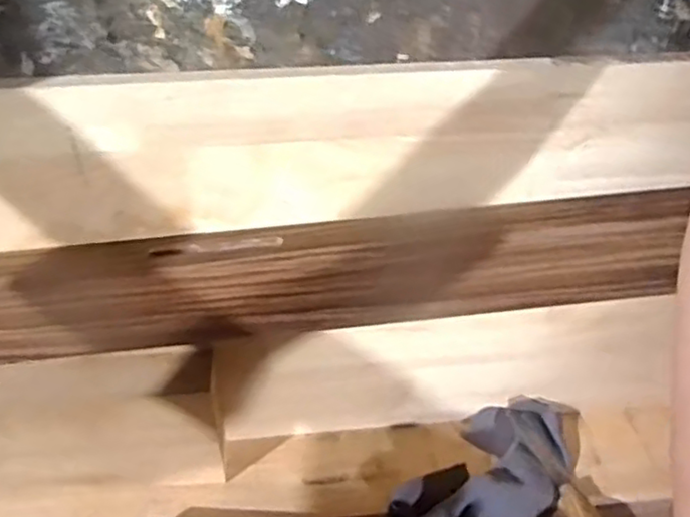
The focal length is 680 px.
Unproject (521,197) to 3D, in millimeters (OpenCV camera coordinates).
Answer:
(134, -46, 520)

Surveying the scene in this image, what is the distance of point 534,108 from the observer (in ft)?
1.555

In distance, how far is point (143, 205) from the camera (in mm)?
482

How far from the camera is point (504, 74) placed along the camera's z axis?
0.459m

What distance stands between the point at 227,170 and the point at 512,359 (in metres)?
0.322

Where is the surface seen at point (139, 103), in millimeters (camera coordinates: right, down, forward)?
(-133, -100, 438)

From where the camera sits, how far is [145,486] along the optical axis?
23.38 inches

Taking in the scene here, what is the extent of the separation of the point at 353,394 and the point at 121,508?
22.8cm

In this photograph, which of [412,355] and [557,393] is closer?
[412,355]

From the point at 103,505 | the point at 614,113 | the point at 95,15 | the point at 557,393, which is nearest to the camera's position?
the point at 95,15

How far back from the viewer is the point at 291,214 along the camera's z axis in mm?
506

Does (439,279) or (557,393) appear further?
(557,393)

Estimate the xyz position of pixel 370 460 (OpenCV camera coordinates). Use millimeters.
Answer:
(23, 188, 631)

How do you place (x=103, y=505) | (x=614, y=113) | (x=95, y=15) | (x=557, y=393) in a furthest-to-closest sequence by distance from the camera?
1. (x=557, y=393)
2. (x=103, y=505)
3. (x=614, y=113)
4. (x=95, y=15)

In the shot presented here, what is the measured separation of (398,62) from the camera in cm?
45.7

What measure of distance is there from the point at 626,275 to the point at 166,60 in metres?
0.363

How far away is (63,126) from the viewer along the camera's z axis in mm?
445

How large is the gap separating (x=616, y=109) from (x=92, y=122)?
35.6 centimetres

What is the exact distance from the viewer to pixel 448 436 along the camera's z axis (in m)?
0.651

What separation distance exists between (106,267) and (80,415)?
15.1 centimetres

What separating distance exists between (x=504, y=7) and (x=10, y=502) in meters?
0.553

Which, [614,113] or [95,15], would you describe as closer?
[95,15]

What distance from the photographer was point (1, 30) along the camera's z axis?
0.426 meters
